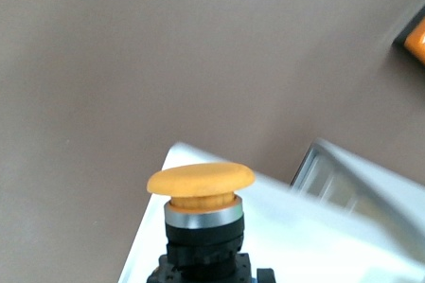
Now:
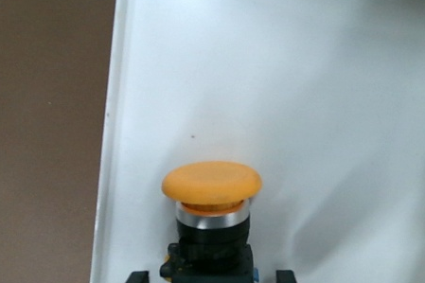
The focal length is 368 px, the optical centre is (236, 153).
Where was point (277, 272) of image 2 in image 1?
on the gripper
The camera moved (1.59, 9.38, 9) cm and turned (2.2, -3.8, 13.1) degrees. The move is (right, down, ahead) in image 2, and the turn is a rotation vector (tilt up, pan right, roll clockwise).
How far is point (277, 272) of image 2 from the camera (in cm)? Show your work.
Same point in image 1: it moves with the camera, so can't triangulate
Estimated depth ~ 15.6 cm
